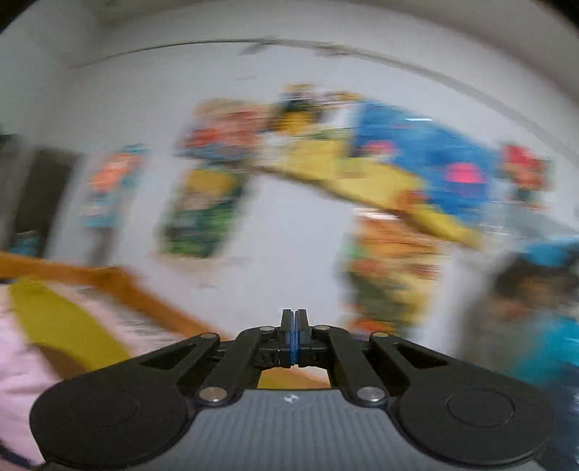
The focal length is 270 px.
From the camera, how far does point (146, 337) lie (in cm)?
58.7

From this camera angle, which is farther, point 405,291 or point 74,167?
point 74,167

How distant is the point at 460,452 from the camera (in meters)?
0.031

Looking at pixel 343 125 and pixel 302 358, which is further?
pixel 343 125

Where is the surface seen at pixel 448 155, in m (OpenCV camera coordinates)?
(0.479, -0.296, 0.670)

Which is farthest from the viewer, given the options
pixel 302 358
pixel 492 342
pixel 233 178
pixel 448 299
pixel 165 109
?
pixel 165 109

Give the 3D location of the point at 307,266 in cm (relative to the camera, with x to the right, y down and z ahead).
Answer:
(4.6, 3.5, 71.0)

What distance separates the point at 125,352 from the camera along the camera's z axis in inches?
19.84

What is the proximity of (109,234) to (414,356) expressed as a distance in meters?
1.130

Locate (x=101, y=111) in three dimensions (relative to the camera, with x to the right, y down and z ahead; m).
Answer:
(-1.106, -0.833, 1.114)

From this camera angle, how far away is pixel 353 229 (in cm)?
70.0

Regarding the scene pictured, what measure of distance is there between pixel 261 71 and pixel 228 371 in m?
1.120

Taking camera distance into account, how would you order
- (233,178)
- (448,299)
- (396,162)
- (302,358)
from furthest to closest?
(233,178)
(396,162)
(448,299)
(302,358)

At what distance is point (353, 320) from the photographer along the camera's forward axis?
0.660 m

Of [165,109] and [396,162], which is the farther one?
[165,109]

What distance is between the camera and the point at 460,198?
2.108 ft

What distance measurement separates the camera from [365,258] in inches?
26.80

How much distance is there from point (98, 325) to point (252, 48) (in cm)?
120.3

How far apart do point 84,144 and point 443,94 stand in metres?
1.747

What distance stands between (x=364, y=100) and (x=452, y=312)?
0.700 m

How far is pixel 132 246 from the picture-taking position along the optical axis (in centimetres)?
85.1

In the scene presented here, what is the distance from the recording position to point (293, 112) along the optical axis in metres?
0.802

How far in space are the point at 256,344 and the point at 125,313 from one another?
26.95 inches
